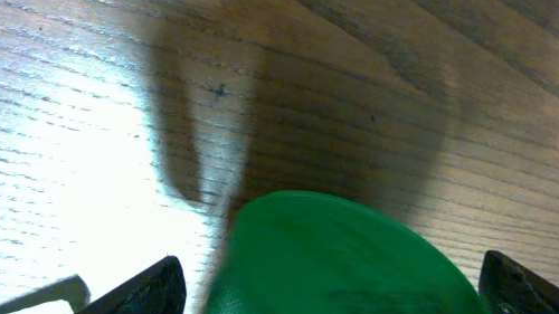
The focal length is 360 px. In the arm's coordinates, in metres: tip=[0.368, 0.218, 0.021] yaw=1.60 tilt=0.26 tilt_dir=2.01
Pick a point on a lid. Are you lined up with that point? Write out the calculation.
Lid: pixel (344, 277)
Going straight down, the gripper lands at: (304, 227)
Error right in the image ≈ 0.002 m
Error up in the image ≈ 0.010 m (as if seen from straight overhead; perspective puts the point's pixel below the landing spot)
Image right, in the arm's axes = (cos(yaw), sin(yaw)) = (cos(1.60), sin(1.60)) = (-0.029, 1.000)
Image up, in the arm's axes = (-sin(yaw), cos(yaw)) = (-1.000, -0.029)
Move = error right * image right + error up * image up = 0.002 * (-0.029, 1.000) + 0.010 * (-1.000, -0.029) = (-0.010, 0.002) m
New position = tip + move = (0.368, 0.218) + (-0.010, 0.002) = (0.358, 0.220) m
Distance to move = sqrt((-0.010)^2 + 0.002^2) = 0.010 m
Lined up (within 0.02 m)? 0.010 < 0.02, so yes
